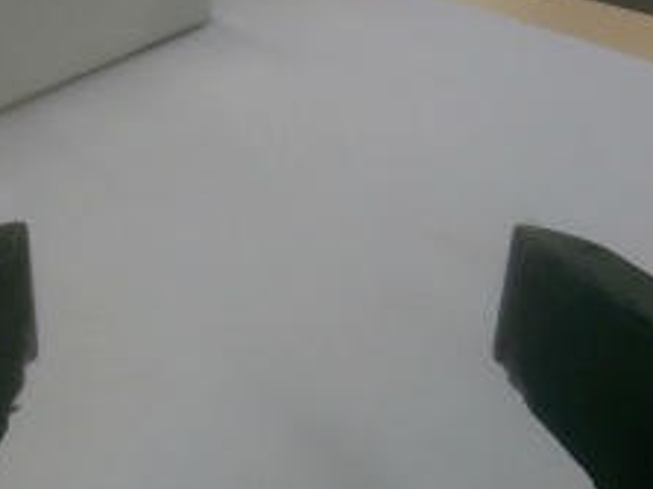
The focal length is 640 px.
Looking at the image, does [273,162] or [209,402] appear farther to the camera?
[273,162]

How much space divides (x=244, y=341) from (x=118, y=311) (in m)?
0.055

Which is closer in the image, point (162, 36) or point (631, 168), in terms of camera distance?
point (631, 168)

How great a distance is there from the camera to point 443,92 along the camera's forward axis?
0.367 metres

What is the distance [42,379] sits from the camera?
23.0 cm

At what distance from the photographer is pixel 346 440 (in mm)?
219

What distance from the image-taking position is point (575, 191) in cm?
30.8

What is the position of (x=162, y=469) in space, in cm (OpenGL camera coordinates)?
(-5.4, -7.5, -20.8)

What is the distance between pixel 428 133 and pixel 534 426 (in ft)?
0.539

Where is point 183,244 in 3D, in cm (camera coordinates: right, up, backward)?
(-6.5, 0.0, -28.2)

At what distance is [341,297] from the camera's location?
262 millimetres

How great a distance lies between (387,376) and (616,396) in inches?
6.16

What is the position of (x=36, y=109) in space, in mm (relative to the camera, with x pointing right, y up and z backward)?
(-174, 81, -358)

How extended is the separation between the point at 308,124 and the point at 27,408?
20.3cm

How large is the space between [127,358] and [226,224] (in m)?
0.081

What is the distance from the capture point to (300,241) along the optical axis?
0.283 m

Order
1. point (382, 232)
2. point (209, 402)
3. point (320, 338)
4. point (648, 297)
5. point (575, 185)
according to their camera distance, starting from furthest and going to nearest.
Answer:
point (575, 185) > point (382, 232) > point (320, 338) > point (209, 402) > point (648, 297)

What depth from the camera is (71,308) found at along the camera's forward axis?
0.255 meters

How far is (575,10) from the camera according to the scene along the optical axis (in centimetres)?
48.3

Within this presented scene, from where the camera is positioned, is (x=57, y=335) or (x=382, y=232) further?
(x=382, y=232)

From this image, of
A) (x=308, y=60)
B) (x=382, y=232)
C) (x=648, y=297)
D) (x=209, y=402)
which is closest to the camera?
(x=648, y=297)

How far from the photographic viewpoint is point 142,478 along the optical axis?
0.206 m

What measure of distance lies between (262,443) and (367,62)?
9.93 inches
